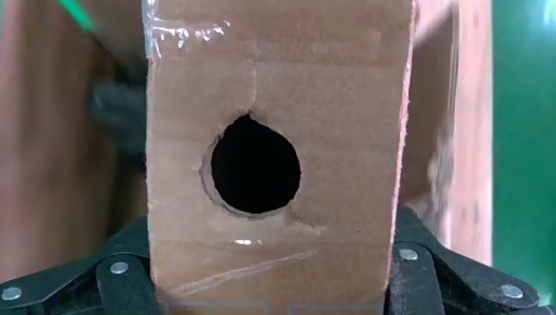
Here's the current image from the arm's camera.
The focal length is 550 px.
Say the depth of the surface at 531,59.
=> around 53.8 centimeters
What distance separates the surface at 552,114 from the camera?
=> around 53.9 centimeters
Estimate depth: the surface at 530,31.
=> around 53.9 centimeters
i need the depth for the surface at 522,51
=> around 53.7 centimeters
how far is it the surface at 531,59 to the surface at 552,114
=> around 5.7 centimeters
